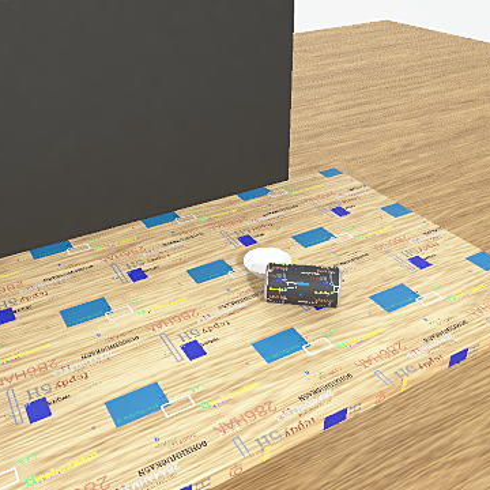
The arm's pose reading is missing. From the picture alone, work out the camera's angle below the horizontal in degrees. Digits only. 32
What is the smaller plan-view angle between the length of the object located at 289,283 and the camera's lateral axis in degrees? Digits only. 8
